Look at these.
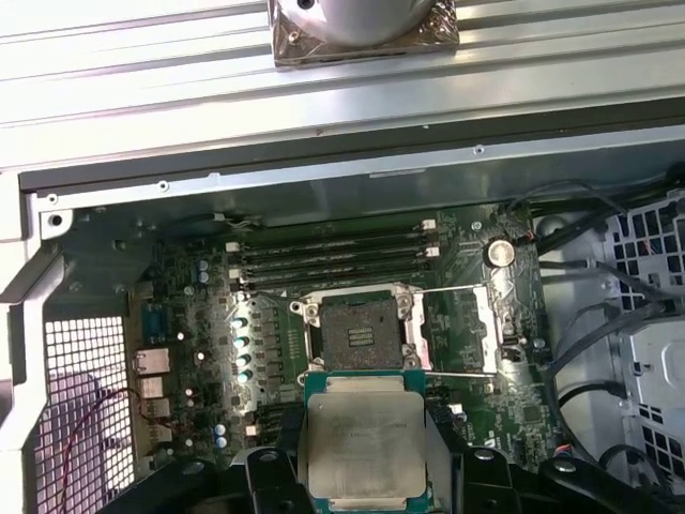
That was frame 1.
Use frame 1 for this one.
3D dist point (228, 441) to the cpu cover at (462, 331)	19.6 cm
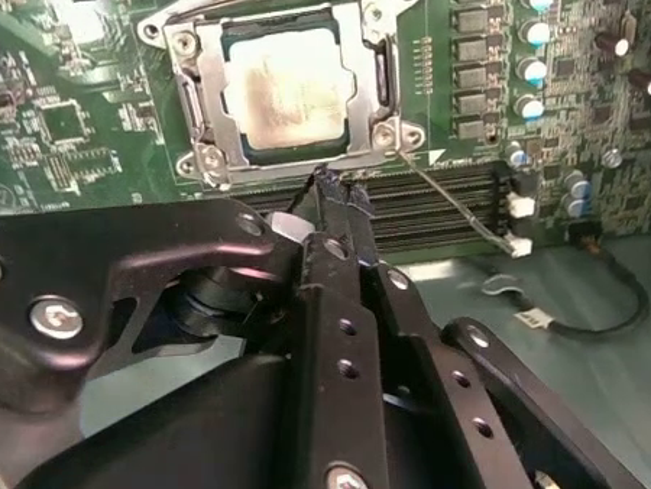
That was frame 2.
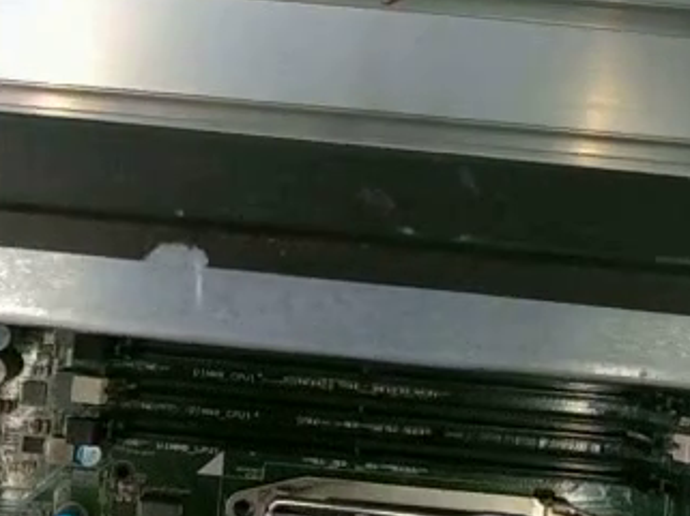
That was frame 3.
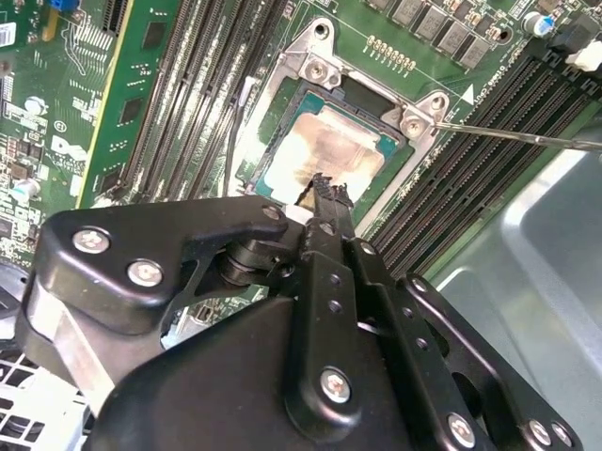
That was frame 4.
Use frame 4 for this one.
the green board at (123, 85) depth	12.7 cm
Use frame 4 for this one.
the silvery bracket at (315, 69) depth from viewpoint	14.4 cm
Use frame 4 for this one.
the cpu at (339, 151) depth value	15.9 cm
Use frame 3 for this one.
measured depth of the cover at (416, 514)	22.2 cm
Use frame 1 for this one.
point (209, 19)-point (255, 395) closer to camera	Point (255, 395)
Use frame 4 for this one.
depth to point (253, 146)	16.5 cm
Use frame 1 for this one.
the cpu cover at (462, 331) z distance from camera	32.3 cm
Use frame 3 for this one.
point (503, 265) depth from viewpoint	7.7 cm
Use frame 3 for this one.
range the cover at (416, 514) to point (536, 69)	13.2 cm
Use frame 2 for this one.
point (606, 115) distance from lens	23.3 cm
